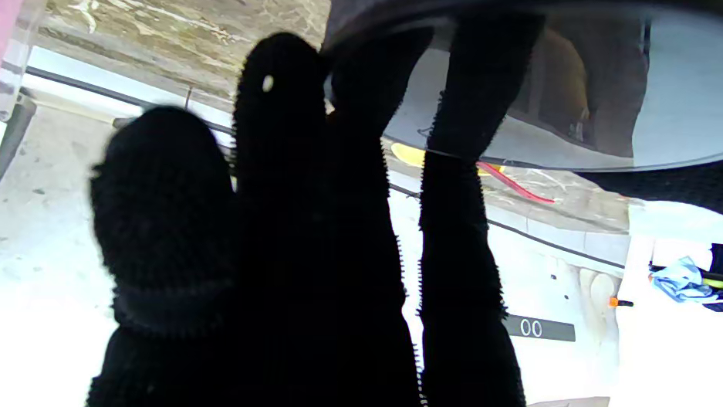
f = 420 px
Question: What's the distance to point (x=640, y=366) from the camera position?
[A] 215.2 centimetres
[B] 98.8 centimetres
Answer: [B] 98.8 centimetres

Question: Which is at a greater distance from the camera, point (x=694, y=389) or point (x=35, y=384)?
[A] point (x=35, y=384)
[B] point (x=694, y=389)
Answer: [B] point (x=694, y=389)

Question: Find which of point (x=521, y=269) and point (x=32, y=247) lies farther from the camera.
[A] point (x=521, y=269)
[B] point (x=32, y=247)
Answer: [A] point (x=521, y=269)

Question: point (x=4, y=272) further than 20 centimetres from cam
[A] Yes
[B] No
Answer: [A] Yes

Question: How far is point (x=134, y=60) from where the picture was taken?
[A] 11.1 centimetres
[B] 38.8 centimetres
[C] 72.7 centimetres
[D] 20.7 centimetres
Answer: [B] 38.8 centimetres

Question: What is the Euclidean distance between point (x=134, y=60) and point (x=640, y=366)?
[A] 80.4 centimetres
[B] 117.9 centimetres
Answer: [B] 117.9 centimetres

